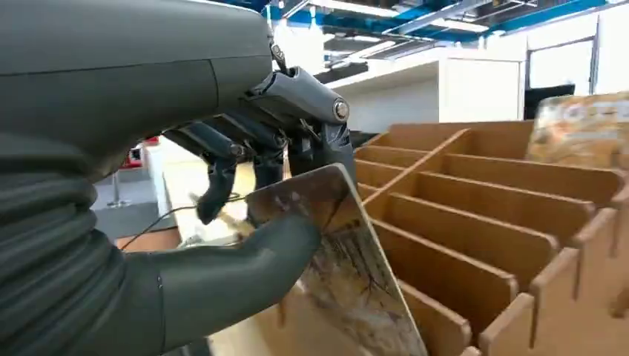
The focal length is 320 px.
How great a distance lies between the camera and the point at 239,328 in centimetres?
22.6
